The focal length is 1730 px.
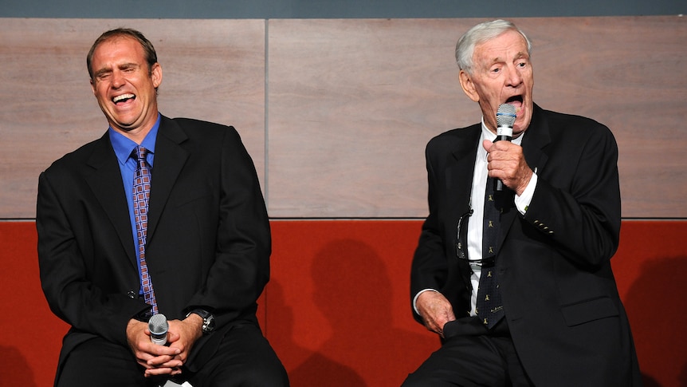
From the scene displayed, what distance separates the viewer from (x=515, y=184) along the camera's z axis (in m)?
3.93

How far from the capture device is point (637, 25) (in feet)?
20.7

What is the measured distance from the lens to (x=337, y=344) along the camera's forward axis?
6078mm

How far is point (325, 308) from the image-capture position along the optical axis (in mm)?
6145

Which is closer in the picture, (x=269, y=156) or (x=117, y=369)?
(x=117, y=369)

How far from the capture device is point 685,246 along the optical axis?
6.06m

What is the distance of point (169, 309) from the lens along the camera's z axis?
4.46 meters

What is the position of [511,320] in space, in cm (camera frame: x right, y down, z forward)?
(40, 31, 416)

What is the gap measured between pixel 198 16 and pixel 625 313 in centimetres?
305

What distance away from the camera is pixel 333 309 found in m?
6.14

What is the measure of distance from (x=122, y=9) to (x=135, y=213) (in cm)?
231

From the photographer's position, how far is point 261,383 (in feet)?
13.4

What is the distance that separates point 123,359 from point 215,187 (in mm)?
616

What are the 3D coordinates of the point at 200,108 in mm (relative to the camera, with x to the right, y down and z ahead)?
(-527, -311, 6359)

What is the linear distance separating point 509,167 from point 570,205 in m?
0.23

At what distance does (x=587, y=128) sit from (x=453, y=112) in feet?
6.67

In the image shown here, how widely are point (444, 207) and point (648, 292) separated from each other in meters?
1.64

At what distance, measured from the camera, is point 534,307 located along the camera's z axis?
4156 millimetres

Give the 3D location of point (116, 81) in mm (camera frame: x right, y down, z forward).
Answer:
(-619, -305, 4715)

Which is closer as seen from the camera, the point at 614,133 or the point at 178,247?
the point at 178,247
